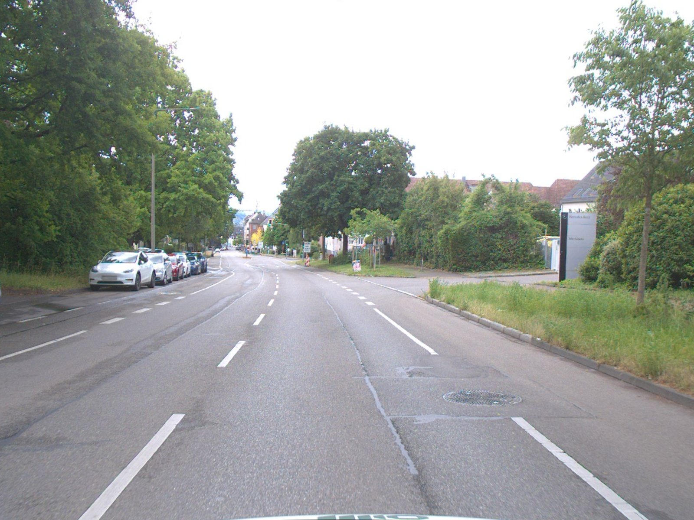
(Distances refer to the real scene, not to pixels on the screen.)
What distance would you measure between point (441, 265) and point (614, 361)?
144 ft

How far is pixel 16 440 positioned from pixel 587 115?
10367 millimetres

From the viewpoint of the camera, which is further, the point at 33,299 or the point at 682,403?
the point at 33,299

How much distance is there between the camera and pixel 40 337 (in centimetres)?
1298

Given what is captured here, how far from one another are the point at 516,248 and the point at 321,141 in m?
31.2

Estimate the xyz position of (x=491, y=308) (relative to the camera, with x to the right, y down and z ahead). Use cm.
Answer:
(366, 117, 1780)

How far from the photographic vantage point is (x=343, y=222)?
7528 centimetres

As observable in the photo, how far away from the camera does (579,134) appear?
41.7 feet

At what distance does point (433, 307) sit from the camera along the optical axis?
21.0m

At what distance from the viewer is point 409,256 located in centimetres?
6421

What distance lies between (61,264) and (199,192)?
76.5ft

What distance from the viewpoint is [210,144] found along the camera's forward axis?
5765 cm

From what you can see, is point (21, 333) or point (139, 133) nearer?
point (21, 333)

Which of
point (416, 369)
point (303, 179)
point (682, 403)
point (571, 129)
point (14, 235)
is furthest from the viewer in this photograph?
point (303, 179)

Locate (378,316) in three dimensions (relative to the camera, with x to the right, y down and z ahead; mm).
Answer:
(826, 1394, 18065)

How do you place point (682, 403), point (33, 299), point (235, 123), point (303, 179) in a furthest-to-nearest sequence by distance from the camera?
point (303, 179), point (235, 123), point (33, 299), point (682, 403)

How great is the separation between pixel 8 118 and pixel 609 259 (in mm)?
22806

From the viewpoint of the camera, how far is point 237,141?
62.7 m

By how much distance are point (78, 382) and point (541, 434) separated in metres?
5.45

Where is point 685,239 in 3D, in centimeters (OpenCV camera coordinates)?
(1029, -59, 2148)

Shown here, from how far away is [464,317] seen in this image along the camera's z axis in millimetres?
17833

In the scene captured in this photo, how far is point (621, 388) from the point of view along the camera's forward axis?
8.42m
